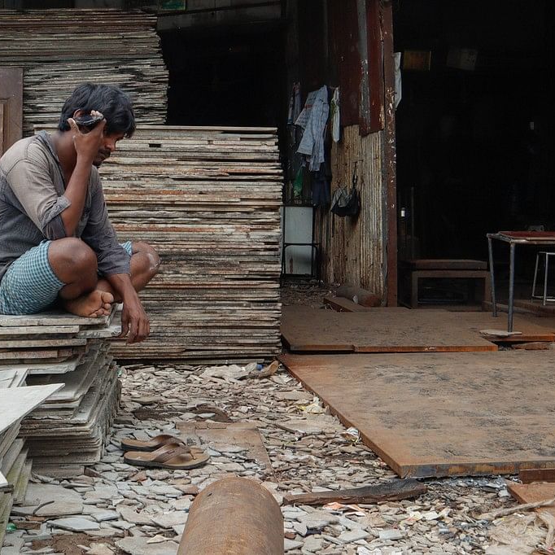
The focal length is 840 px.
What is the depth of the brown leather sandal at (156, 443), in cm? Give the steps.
Edges: (120, 447), (181, 439)
Physical size ≈ 27.8 cm
Apparent size = √((181 − 120)² + (447 − 439)²) = 62 px
Depth = focal length × physical size / apparent size = 840 × 27.8 / 62 = 376.6 cm
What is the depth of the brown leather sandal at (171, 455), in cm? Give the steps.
Edges: (123, 454), (209, 458)
Physical size ≈ 36.8 cm
Apparent size = √((209 − 123)² + (458 − 454)²) = 86 px
Depth = focal length × physical size / apparent size = 840 × 36.8 / 86 = 359.4 cm
